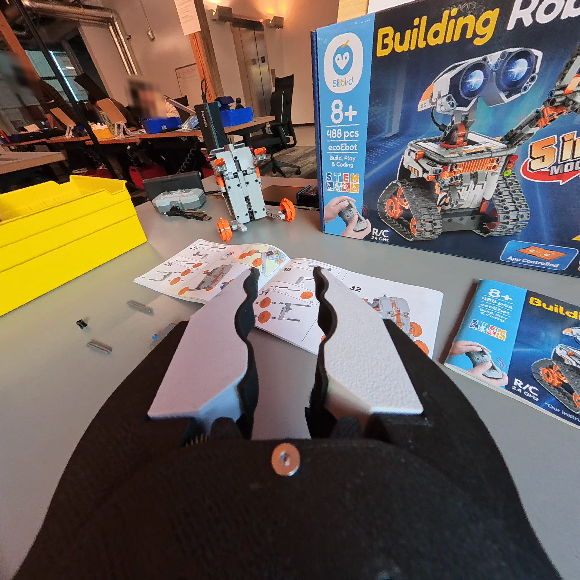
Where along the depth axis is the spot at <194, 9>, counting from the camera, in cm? Its depth is about 248.6 centimeters.
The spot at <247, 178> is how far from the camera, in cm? Close to 40.3 centimeters.
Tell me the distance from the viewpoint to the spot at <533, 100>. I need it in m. It's roughly 0.192 meters from the lens.
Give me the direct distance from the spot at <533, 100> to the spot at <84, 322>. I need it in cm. About 47.3 centimeters.
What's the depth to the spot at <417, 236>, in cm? Approximately 30.6 centimeters.
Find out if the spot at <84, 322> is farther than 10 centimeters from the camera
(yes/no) yes
